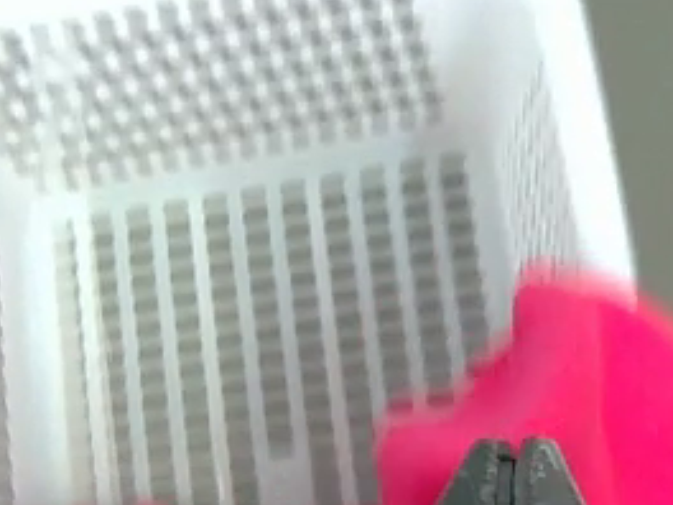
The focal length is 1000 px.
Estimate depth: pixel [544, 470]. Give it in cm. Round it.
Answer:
12 cm.
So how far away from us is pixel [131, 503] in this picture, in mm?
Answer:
393 mm.
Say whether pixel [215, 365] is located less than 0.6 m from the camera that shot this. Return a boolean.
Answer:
True
